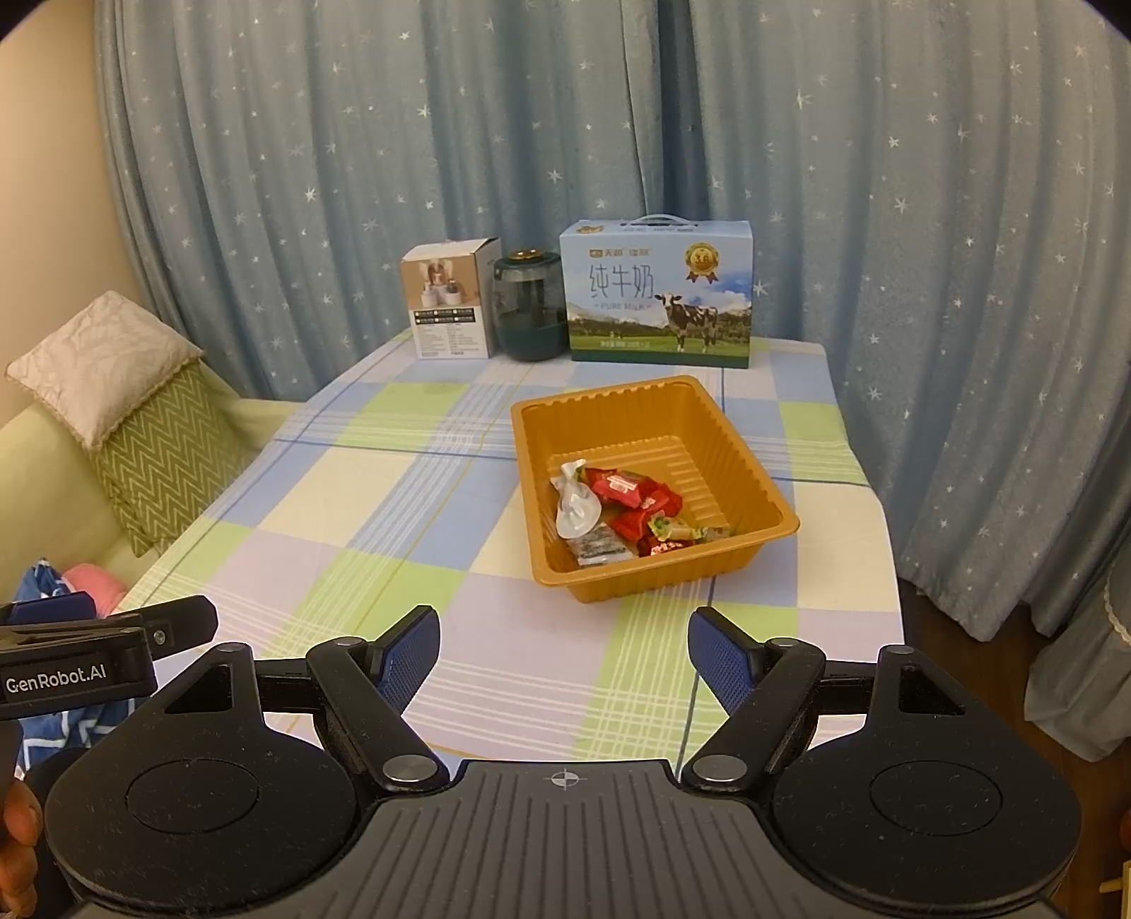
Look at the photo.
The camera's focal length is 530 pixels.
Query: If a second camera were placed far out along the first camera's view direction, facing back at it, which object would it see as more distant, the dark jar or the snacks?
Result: the snacks
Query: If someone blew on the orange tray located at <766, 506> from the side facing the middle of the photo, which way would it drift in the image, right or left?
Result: right
